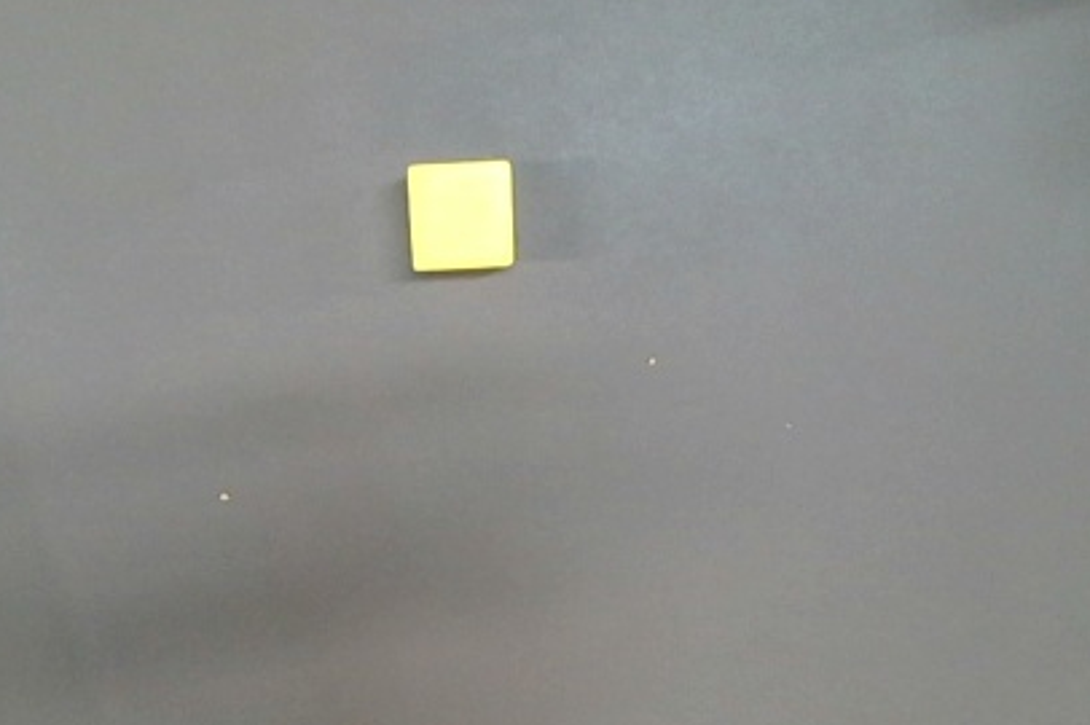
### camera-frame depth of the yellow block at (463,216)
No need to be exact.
Looks like 49 cm.

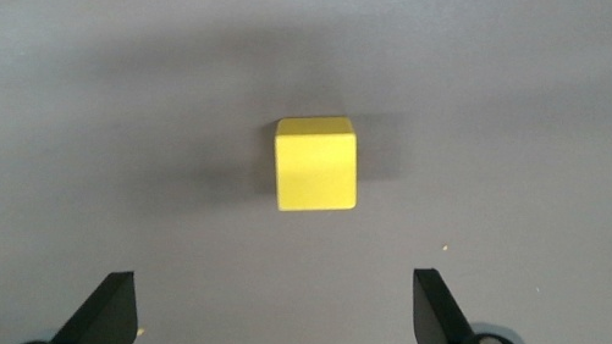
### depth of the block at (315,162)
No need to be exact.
Looks like 29 cm.

